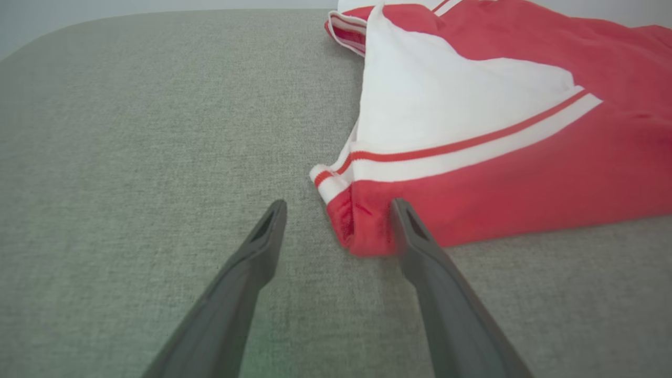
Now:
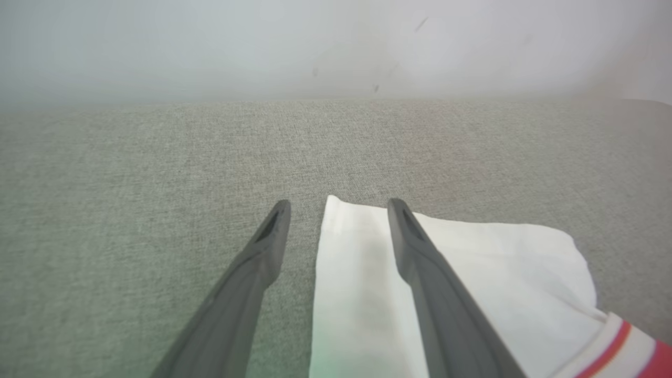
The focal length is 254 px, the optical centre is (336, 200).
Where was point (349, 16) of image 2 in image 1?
out of view
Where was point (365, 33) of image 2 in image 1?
out of view
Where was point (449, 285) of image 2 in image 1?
on the gripper
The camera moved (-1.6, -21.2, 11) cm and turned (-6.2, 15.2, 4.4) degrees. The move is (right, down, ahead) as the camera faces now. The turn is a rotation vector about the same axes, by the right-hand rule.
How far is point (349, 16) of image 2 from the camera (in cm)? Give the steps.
Same point in image 1: out of view, so can't triangulate
Depth ≈ 26.3 cm
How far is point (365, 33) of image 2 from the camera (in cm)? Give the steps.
Same point in image 1: out of view, so can't triangulate
Depth ≈ 28.4 cm
